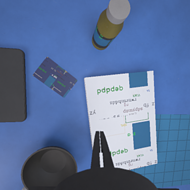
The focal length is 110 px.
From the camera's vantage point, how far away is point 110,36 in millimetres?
194

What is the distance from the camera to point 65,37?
257 millimetres

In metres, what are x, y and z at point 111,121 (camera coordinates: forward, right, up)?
(0.268, 0.038, -0.061)

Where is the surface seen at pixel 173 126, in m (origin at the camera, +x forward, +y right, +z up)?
(0.327, 0.228, -0.092)

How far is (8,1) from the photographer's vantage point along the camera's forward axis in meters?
0.233

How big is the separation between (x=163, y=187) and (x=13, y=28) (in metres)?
0.577

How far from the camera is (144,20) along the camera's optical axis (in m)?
0.282

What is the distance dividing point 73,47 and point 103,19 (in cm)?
10.8

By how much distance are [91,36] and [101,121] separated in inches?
7.94

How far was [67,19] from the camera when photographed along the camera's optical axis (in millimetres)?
254

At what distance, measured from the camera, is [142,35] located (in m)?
0.285

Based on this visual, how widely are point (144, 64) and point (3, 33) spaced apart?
12.87 inches

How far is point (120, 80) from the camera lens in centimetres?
26.1

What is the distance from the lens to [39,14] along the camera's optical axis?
24.4cm

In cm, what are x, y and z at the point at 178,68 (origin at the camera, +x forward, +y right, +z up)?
(31.1, 23.1, 7.3)

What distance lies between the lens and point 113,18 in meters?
0.153
